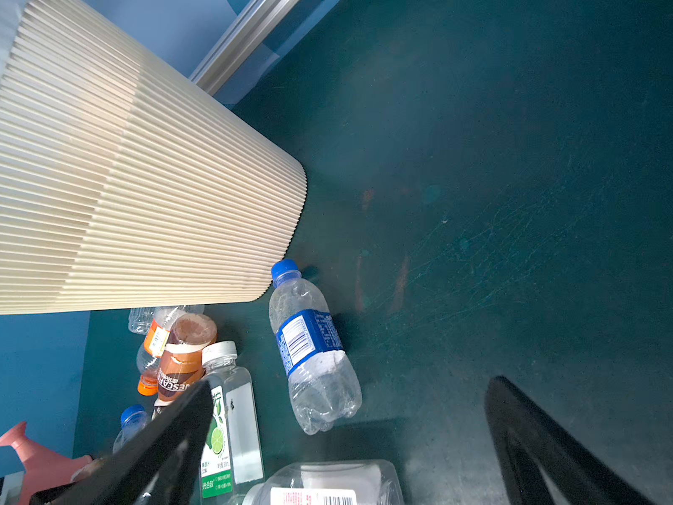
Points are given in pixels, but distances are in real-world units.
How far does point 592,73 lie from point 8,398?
1057 mm

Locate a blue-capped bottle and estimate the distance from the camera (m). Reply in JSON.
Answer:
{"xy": [311, 349], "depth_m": 0.254}

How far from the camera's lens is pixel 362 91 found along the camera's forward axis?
331mm

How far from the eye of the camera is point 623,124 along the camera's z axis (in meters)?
0.188

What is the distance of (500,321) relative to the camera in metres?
0.217

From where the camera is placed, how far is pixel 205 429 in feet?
0.329

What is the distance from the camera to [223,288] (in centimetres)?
32.1

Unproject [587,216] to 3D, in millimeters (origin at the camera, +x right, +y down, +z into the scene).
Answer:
(175, -24, 194)

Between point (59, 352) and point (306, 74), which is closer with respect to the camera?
point (306, 74)

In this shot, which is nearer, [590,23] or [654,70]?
[654,70]

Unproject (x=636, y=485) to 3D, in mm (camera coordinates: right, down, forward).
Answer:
(170, 124, 168)

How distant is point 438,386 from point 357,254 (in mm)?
133

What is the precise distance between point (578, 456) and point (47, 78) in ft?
0.901

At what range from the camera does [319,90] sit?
37.6 centimetres

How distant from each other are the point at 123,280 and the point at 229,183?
0.114 meters

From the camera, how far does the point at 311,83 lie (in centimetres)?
38.9

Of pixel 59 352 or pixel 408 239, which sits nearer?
pixel 408 239

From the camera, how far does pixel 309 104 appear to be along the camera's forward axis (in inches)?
15.10

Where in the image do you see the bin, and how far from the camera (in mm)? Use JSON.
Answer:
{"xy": [110, 197], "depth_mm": 201}
